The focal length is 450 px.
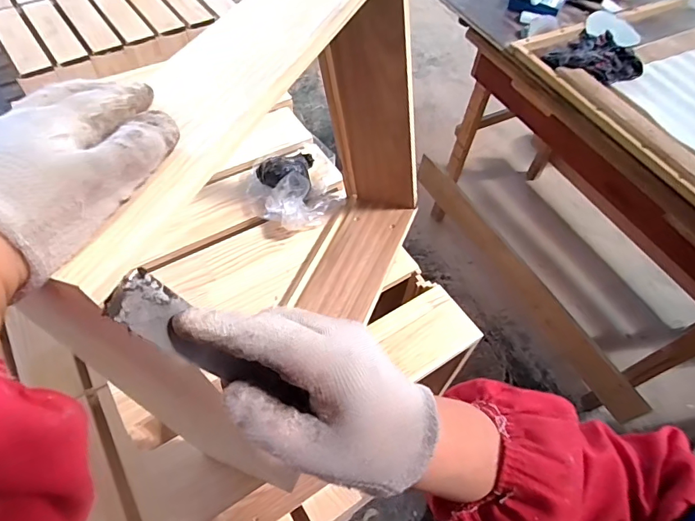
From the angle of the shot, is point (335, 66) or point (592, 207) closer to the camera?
point (335, 66)

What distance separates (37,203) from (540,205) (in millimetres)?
1869

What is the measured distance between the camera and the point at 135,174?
0.722 ft

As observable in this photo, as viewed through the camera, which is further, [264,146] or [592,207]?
[592,207]

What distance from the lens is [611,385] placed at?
1.28m

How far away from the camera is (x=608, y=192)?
1.08m

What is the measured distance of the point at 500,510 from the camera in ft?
0.85

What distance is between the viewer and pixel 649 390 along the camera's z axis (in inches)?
59.96

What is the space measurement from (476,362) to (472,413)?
1303 mm

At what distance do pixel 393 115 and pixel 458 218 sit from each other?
1157mm

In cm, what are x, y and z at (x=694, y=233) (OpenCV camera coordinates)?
(69.6, -5.4, 88.2)

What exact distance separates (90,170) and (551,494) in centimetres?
29.2

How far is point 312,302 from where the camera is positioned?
0.60 metres

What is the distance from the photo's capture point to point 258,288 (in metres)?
0.64

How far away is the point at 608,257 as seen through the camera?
70.94 inches

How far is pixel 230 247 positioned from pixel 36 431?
20.77 inches

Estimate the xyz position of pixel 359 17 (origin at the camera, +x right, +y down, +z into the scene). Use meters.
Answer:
(0.014, -0.270, 0.496)

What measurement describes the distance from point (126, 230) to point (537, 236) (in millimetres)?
1764

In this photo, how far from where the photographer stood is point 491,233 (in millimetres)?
1498

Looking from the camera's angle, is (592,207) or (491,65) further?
(592,207)

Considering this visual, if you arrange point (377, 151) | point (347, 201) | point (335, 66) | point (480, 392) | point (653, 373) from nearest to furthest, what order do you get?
point (480, 392) → point (335, 66) → point (377, 151) → point (347, 201) → point (653, 373)

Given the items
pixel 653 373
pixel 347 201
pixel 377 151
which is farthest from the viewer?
pixel 653 373

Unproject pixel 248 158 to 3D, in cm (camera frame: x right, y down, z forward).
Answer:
(-17.1, -17.6, 77.4)
